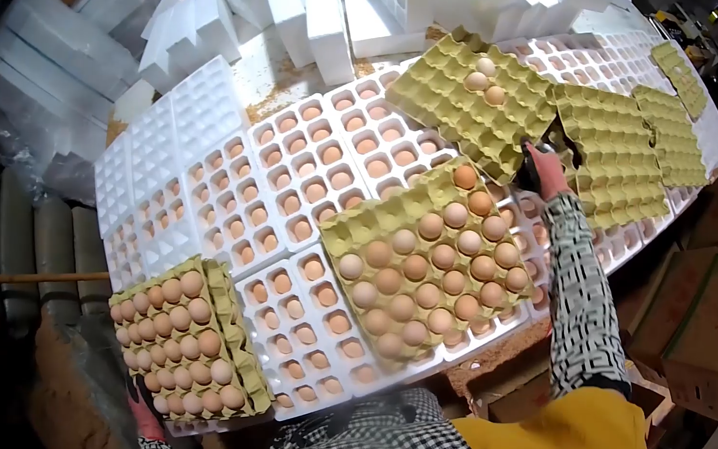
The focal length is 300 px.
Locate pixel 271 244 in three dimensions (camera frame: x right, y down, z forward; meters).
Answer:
(-0.175, 0.037, 0.570)

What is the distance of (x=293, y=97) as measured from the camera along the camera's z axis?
0.666 metres

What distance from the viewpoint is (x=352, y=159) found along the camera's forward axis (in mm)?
552

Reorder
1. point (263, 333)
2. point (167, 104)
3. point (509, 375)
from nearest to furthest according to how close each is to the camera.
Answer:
point (263, 333), point (167, 104), point (509, 375)

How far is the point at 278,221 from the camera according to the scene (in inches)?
21.45

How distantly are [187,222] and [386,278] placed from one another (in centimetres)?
44.2

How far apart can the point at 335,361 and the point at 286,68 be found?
2.300ft

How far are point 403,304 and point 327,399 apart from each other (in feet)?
0.809

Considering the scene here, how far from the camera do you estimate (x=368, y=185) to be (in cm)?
54.2

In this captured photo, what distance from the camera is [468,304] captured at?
455mm

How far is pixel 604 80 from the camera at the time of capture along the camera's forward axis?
0.526 m

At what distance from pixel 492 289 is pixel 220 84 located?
0.758 meters

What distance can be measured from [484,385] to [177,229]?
1.380 meters

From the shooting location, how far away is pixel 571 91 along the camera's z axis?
44.1 cm

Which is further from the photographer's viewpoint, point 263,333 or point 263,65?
point 263,65

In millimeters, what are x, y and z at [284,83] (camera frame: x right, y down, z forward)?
(-194, -363, 685)

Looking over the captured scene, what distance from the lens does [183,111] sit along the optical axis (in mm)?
625

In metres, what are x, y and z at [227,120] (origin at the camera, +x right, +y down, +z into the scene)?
(-0.301, -0.238, 0.598)

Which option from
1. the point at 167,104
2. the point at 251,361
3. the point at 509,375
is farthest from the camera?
the point at 509,375

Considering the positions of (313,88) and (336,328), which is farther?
(313,88)

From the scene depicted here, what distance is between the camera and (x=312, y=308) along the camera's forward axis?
517 mm

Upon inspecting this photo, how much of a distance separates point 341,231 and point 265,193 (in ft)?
0.567
